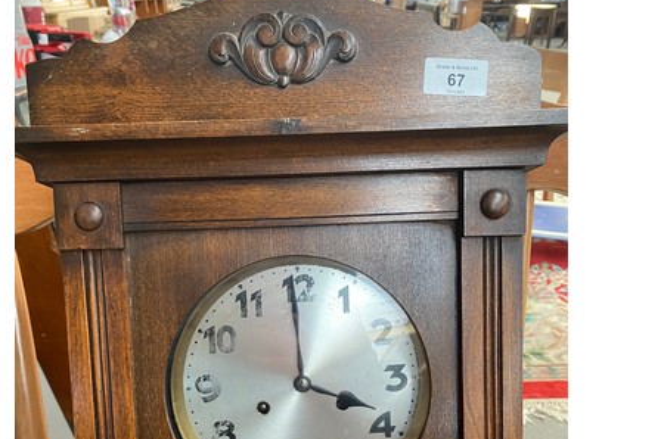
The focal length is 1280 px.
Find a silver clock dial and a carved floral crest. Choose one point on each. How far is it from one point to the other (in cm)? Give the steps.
Silver clock dial: pixel (298, 386), depth: about 96.6 cm
Carved floral crest: pixel (282, 49), depth: about 91.1 cm
Offset across the image: about 24.3 cm
Depth offset = 96.6 - 91.1 = 5.5 cm
Straight-line distance = sqrt(offset across the image^2 + depth offset^2) = sqrt(24.3^2 + 5.5^2) = 24.9 cm
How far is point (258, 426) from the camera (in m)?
0.971
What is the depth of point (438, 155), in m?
0.933
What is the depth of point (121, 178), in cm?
93.3
